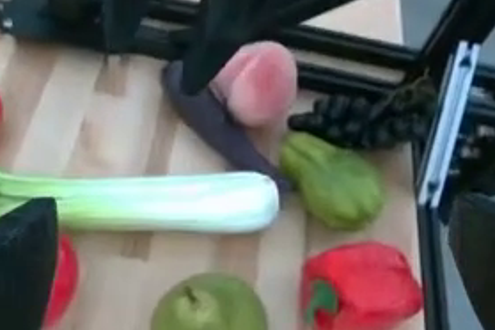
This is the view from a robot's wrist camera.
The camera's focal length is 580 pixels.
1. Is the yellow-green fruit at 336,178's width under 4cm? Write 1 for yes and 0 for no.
0
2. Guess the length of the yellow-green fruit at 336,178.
10.3cm, roughly.
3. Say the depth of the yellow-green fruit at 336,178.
It's roughly 47.5cm from the lens.
